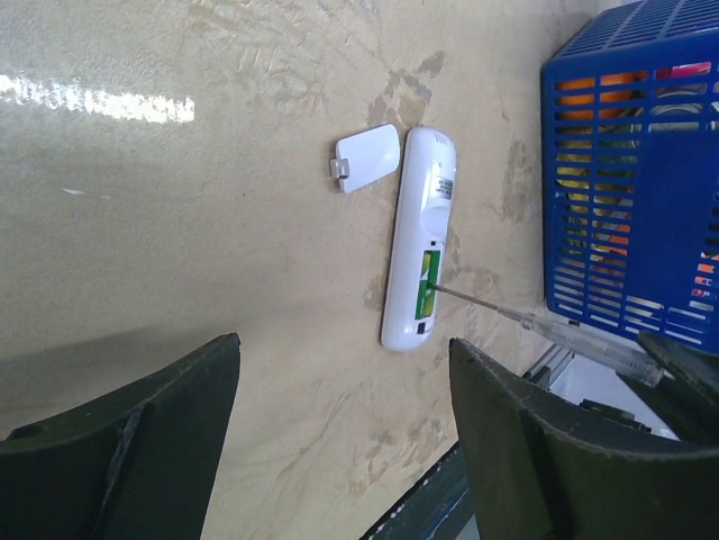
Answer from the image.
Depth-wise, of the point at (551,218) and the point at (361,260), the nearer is the point at (361,260).
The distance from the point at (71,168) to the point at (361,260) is 15.4 centimeters.
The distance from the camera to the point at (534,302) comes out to 56.6 centimeters.
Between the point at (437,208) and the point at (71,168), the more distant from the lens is the point at (437,208).
